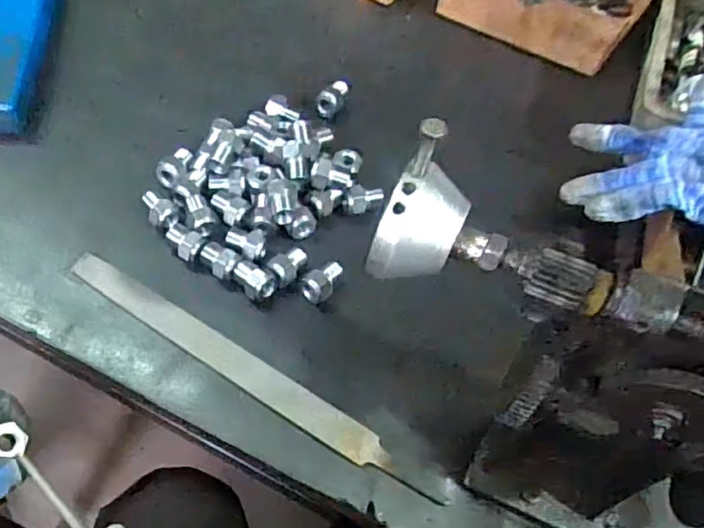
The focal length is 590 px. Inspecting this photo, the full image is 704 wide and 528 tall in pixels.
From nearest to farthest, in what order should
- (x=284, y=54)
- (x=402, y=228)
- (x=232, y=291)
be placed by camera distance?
(x=402, y=228)
(x=232, y=291)
(x=284, y=54)

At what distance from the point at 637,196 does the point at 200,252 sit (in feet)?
1.01

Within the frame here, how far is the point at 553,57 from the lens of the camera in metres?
0.60

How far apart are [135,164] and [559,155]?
1.162 ft

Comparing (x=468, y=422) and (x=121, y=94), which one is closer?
(x=468, y=422)

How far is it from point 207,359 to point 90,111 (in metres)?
0.25

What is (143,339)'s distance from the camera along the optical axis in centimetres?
39.6

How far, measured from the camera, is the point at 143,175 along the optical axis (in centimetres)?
46.3

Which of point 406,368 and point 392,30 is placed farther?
point 392,30

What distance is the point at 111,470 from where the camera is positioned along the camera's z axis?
0.88m

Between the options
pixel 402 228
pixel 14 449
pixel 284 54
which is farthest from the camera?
pixel 284 54

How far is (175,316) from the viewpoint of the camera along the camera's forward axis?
0.41 m

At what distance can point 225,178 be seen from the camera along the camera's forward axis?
46.3cm

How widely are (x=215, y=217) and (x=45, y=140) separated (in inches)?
6.68

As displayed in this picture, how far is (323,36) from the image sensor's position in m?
0.60

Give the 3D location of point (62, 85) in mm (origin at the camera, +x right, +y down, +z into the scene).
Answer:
(-253, -154, 506)

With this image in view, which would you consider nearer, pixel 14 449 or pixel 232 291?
pixel 14 449

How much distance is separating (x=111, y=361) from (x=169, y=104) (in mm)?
241

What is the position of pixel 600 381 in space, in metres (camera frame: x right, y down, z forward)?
(0.111, 0.056, 0.294)

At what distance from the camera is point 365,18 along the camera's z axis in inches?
24.50

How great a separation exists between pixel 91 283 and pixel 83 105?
0.18 metres

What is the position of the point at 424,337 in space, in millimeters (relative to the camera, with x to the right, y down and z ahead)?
(45, 52, 414)

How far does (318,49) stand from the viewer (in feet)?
1.95
